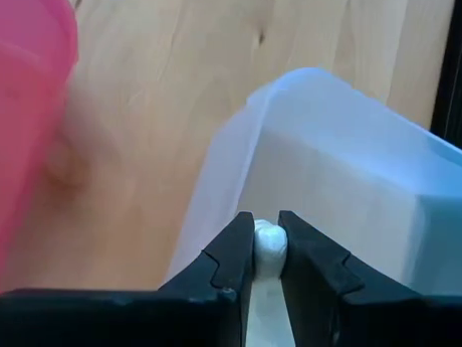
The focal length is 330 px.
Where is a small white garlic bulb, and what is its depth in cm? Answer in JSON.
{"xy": [269, 245], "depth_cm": 8.4}
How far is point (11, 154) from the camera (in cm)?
13.4
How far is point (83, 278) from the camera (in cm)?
14.7
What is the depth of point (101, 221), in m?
0.149
